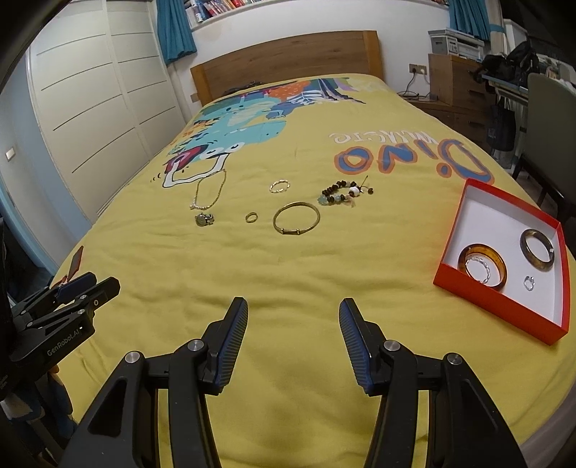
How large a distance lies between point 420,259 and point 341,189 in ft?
0.578

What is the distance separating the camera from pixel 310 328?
0.207m

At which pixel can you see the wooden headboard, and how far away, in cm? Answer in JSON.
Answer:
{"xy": [288, 68], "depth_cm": 132.7}

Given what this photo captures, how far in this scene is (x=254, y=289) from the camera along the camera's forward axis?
0.254 metres

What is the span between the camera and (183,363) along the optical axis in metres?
0.062

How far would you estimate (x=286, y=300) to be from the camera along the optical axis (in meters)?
0.236

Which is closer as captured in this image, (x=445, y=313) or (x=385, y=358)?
(x=385, y=358)

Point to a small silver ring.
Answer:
(528, 283)

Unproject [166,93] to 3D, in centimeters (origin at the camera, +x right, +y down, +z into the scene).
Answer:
(-112.4, -135.3, 138.0)

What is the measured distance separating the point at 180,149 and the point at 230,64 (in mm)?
1167

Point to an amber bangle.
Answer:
(499,263)

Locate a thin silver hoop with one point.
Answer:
[280, 186]

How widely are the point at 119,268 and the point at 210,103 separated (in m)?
1.518

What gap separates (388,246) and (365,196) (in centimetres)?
10.6

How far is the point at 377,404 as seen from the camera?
0.450ft

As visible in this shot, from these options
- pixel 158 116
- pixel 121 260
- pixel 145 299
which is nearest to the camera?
pixel 145 299

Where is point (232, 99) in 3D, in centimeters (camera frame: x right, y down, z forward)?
(-41.8, -100.1, 124.7)

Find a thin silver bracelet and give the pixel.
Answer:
(477, 268)

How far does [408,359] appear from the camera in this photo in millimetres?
65

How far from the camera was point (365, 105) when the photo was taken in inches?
30.89

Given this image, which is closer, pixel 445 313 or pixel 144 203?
pixel 445 313

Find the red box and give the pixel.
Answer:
(504, 310)

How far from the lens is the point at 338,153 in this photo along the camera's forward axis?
44.4 centimetres
